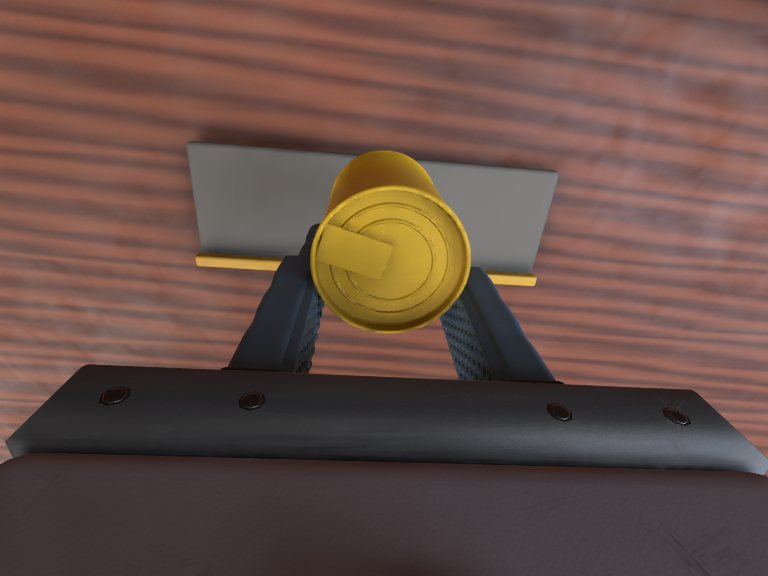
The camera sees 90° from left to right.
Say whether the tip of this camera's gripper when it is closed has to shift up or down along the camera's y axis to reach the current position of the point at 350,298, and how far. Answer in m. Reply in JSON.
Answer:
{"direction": "down", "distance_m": 0.025}

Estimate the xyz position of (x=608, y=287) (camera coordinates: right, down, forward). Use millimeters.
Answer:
(179, 0, 308)

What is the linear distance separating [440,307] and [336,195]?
0.190ft

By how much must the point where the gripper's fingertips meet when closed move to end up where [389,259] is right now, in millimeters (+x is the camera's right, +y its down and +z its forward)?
(4, 11, -71)

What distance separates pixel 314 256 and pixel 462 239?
0.166 feet

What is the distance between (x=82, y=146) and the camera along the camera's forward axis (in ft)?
0.809

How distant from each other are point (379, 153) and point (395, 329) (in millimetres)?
90

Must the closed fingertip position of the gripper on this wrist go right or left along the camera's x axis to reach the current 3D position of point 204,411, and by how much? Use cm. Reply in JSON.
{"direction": "left", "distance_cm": 3.0}

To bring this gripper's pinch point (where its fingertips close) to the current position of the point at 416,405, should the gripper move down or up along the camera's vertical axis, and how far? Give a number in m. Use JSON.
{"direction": "down", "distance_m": 0.043}

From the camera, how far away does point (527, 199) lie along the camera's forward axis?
260mm

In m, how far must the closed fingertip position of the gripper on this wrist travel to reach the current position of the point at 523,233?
0.120

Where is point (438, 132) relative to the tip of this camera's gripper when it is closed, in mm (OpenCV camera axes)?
(37, -80, 43)

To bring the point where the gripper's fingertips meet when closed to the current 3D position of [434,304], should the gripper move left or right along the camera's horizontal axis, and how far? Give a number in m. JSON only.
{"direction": "right", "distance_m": 0.021}

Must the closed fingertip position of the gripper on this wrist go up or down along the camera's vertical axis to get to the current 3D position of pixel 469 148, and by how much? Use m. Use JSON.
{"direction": "up", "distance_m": 0.071}

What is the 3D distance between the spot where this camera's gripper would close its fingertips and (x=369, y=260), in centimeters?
7.5

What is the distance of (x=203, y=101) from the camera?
0.237 metres

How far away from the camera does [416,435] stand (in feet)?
0.219

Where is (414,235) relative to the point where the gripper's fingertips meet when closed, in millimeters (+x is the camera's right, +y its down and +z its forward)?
(12, 3, -75)

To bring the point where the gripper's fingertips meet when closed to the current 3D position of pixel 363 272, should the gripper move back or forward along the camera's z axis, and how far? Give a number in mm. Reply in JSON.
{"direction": "back", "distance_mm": 72}

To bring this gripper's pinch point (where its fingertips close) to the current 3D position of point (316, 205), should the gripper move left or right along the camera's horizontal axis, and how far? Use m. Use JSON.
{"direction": "left", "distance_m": 0.043}
